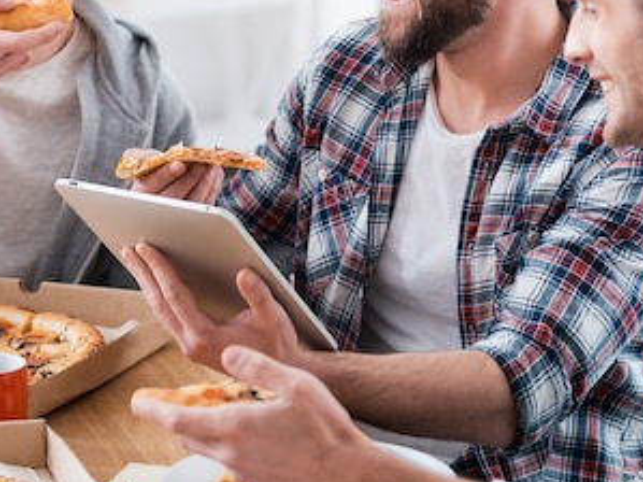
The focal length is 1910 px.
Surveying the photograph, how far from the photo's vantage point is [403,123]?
2474 millimetres

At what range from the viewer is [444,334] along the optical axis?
2411mm

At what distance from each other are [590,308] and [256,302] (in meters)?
0.40

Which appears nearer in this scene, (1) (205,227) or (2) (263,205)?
(1) (205,227)

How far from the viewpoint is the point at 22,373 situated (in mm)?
1950

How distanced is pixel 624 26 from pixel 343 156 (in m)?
0.75

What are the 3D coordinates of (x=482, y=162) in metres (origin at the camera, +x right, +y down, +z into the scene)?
(0.20, -0.10, 2.36)

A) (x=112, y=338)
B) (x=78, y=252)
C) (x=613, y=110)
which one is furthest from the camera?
(x=78, y=252)

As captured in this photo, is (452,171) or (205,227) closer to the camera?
(205,227)

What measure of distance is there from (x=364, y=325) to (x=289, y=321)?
393 mm

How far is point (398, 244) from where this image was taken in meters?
2.44

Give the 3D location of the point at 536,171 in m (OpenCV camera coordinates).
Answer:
(0.26, -0.08, 2.32)

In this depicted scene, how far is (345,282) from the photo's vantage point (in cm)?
245

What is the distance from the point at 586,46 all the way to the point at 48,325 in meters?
0.76

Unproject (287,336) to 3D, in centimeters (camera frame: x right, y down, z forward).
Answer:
(-4, 11, 211)

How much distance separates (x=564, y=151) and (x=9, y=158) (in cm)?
81

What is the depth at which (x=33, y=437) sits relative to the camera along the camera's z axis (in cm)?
184

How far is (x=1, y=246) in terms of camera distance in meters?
2.66

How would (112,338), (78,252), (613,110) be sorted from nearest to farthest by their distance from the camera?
(613,110) → (112,338) → (78,252)

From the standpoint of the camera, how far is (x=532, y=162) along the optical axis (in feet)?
7.65

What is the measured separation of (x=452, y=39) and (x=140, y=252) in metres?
0.54

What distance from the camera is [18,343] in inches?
87.3
